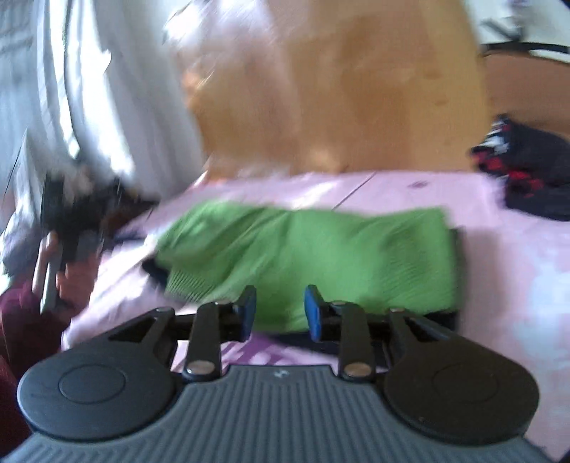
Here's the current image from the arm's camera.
Input: Given 20 centimetres, is the spot at 439,76 nearer the camera than that? True or false?
Output: False
Input: Which is further off, the spot at 378,168 or the pink bed sheet @ 499,285? Use a full sentence.
Output: Between the pink bed sheet @ 499,285 and the spot at 378,168, the one that lies farther from the camera is the spot at 378,168.
Input: Can you estimate how far the pink bed sheet @ 499,285 is from the spot at 192,81? No need to be exact. Use a full sentence.
Output: Going straight from the spot at 192,81 to the pink bed sheet @ 499,285 covers 89 centimetres.
Input: How far back from the lens is the spot at 160,19? No need to be exact. Use a full sentence.
Output: The spot at 160,19 has a depth from the camera of 64 centimetres.
Input: How far into the scene is the spot at 438,408, counting from the camera? No need to be exact. Use a full sentence.
Output: Looking through the camera, the spot at 438,408 is about 4 centimetres away.
Input: Estimate how far from the lens the spot at 192,81 is. No need to be exact. Use a full sentence.
Output: In this image, the depth of the spot at 192,81 is roughly 73 centimetres.
Input: Of the spot at 452,35 and the spot at 298,150, which is a longer way from the camera? Use a full sentence.
Output: Comparing the spot at 298,150 and the spot at 452,35, the more distant object is the spot at 298,150.
Input: Roughly how far is the spot at 160,19 from the spot at 452,35 in the actual scene? No need to be exact. Use a full sentence.
Output: As the crow flies, the spot at 160,19 to the spot at 452,35 is 88 centimetres.
